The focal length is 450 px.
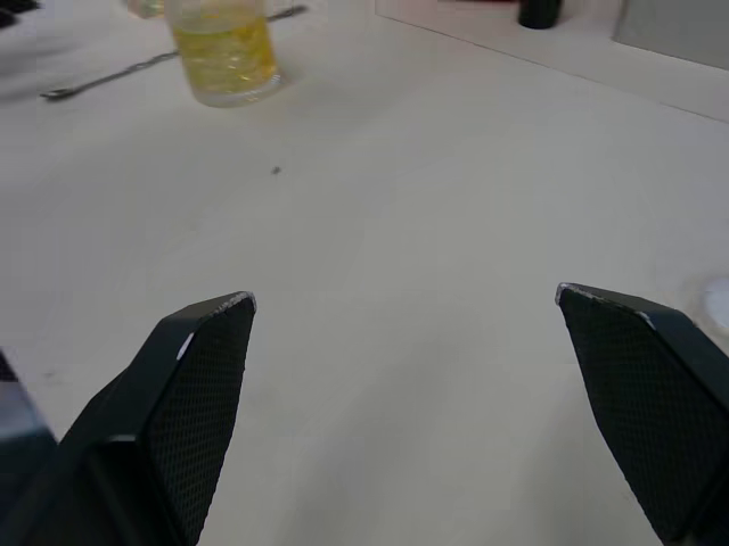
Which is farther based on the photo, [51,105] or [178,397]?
[51,105]

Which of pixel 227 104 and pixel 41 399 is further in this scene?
pixel 227 104

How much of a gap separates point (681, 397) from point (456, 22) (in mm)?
447

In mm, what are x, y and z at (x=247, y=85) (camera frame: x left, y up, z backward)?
(85, 138, -331)

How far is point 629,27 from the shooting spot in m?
0.361

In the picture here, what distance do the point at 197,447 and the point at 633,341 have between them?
7.2 cm

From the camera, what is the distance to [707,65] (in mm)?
345

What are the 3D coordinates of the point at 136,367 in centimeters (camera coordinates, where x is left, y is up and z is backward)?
(3.2, -1.4, -6.4)

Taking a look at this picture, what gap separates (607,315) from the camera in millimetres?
83

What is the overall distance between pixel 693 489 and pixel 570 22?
46.4 cm

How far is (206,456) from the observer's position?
0.072 metres

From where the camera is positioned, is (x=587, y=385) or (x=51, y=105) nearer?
(x=587, y=385)

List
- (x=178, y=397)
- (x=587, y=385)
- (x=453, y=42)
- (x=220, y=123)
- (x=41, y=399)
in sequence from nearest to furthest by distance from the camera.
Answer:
1. (x=178, y=397)
2. (x=587, y=385)
3. (x=41, y=399)
4. (x=220, y=123)
5. (x=453, y=42)

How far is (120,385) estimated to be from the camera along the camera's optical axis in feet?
0.201

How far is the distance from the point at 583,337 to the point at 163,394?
0.261ft

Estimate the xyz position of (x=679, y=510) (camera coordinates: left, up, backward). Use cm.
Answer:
(-4.6, -3.5, -6.5)

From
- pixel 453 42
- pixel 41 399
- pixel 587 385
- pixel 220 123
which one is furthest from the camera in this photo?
pixel 453 42

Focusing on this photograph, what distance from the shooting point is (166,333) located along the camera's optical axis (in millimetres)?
70

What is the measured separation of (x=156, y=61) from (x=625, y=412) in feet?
1.439

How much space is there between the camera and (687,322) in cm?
7.2

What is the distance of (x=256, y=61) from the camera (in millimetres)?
325

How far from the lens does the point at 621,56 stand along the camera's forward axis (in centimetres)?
36.7
